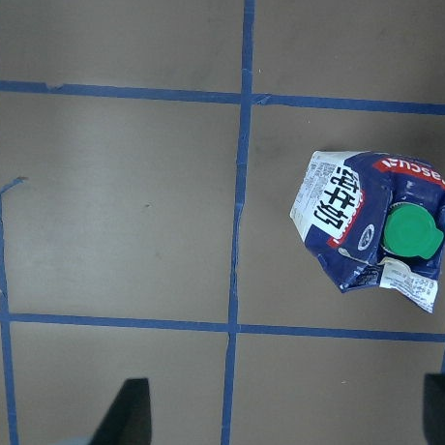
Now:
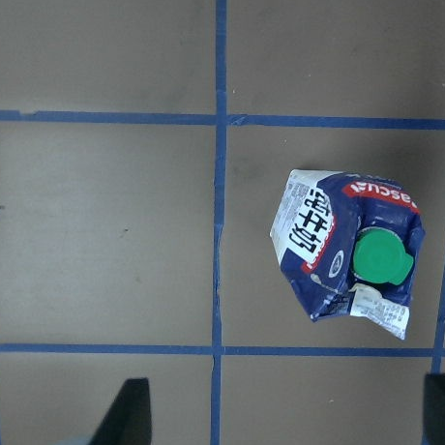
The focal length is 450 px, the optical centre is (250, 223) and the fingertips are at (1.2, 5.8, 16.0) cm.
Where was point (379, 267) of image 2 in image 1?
[409, 241]
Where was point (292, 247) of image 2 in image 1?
[317, 223]
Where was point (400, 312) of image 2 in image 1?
[429, 286]
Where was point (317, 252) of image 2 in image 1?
[344, 228]
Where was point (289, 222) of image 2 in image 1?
[314, 199]
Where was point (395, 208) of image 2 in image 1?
[426, 185]
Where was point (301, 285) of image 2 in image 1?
[328, 259]
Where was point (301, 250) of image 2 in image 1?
[327, 226]
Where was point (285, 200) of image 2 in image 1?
[308, 180]
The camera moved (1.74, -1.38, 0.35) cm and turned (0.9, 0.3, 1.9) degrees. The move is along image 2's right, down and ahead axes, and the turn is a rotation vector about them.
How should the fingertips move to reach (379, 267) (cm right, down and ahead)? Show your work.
In image 1: (409, 241)
Lens distortion: small
Without the rotation = (409, 241) rotated by (-0.9, -0.3, -1.9) degrees = (407, 243)
Shift in x = 407 - 379 = 28 px
Pixels from centre = 407 - 250 = 157 px
Depth = (focal length * move right - pixels from centre * move ahead) / shift = (450 * 1.74 - 157 * 0.35) / 28 = (783 - 54.95) / 28 = 728.05 / 28 = 26.0 cm
Right of the camera = (x - centre x) * depth / focal length = (379 - 250) * 26.0 / 450 = 7.5 cm
Down from the camera = (y - centre y) * depth / focal length = (267 - 223) * 26.0 / 450 = 2.5 cm
From the fingertips = (right, down, depth) - fingertips = (7.5, 2.5, 26.0) - (1.2, 5.8, 16.0) = (6.3, -3.3, 10.0) cm
Is that point where the fingertips would close? no
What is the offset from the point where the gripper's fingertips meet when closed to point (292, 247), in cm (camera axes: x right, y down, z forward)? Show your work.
In image 1: (317, 223)
Lens distortion: small
Without the rotation = (317, 223) rotated by (-0.9, -0.3, -1.9) degrees = (315, 228)
Shift in x = 315 - 292 = 23 px
Pixels from centre = 315 - 250 = 65 px
Depth = (focal length * move right - pixels from centre * move ahead) / shift = (450 * 1.74 - 65 * 0.35) / 23 = (783 - 22.75) / 23 = 760.25 / 23 = 33.1 cm
Right of the camera = (x - centre x) * depth / focal length = (292 - 250) * 33.1 / 450 = 3.1 cm
Down from the camera = (y - centre y) * depth / focal length = (247 - 223) * 33.1 / 450 = 1.8 cm
From the fingertips = (right, down, depth) - fingertips = (3.1, 1.8, 33.1) - (1.2, 5.8, 16.0) = (1.9, -4.0, 17.1) cm
Is that point where the fingertips would close? no
